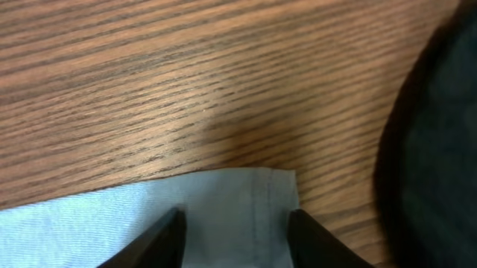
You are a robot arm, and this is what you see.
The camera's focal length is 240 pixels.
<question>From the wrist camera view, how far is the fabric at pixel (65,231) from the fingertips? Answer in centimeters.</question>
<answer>6.8</answer>
